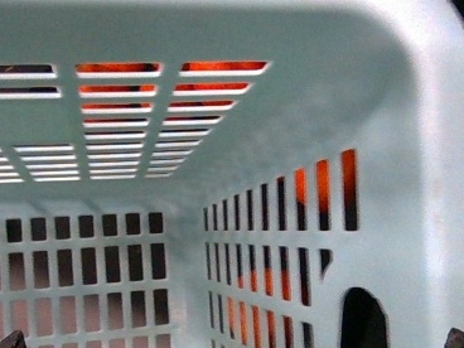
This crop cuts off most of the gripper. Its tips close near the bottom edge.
> How much more must the gripper move forward for its fingers to be level with the basket at x=410, y=75 in m? Return JSON.
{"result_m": 0.056}
> how do i move the hand so it points straight at the basket at x=410, y=75, left/right and up/down
I need it in m. Return JSON. Use signs: + is left and down.
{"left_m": -0.050, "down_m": -0.040}
